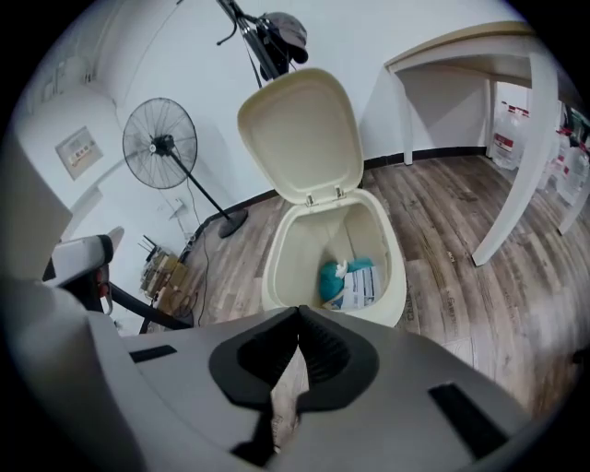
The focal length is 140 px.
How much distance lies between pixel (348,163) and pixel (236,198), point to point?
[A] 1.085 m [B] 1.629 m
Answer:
[B]
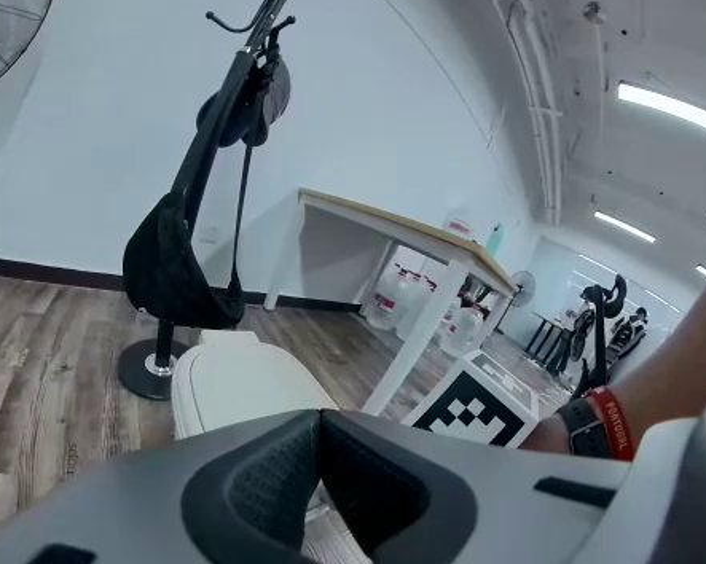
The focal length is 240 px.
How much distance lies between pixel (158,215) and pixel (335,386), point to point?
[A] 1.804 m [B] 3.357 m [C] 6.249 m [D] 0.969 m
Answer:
[D]
